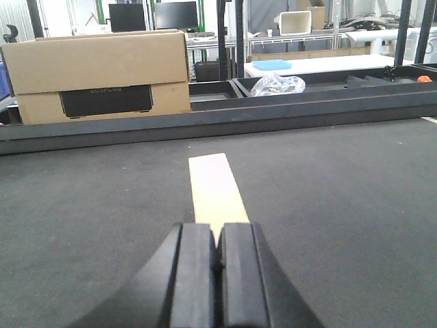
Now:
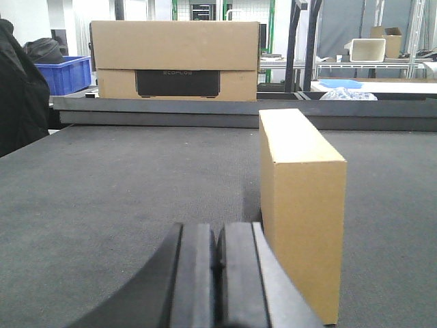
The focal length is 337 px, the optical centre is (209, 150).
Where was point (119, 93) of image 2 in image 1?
[45, 117]
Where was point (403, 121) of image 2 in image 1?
[325, 116]
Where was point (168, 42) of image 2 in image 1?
[92, 61]
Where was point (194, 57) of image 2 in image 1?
[122, 73]
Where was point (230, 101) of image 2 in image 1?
[164, 114]
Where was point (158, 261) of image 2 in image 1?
on the gripper
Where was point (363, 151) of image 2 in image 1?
[292, 155]
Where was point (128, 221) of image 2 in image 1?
[71, 285]
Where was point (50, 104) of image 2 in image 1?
out of view
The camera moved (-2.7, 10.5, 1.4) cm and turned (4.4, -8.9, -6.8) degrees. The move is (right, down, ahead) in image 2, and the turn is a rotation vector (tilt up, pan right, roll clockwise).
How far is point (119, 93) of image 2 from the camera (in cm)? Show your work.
Same point in image 1: (45, 117)
Lens distortion: small
With the camera's turn undone = (45, 117) rotated by (-4.4, 8.9, 6.8) degrees = (109, 129)
Parallax in y = 129 − 93 = 36 px
Pixels from centre = 129 − 150 = -21 px
Depth = (focal length × move down − pixels from centre × move ahead) / parallax = (337 × 10.5 − (-21) × 1.4) / 36 = (3538.5 − (-29.4)) / 36 = 3567.9 / 36 = 99.1 cm
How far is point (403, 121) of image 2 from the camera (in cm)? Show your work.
Same point in image 1: (325, 116)
Lens distortion: small
With the camera's turn undone = (325, 116) rotated by (-4.4, 8.9, 6.8) degrees = (389, 159)
Parallax in y = 159 − 121 = 38 px
Pixels from centre = 159 − 150 = 9 px
Depth = (focal length × move down − pixels from centre × move ahead) / parallax = (337 × 10.5 − 9 × 1.4) / 38 = (3538.5 − 12.6) / 38 = 3525.9 / 38 = 92.8 cm
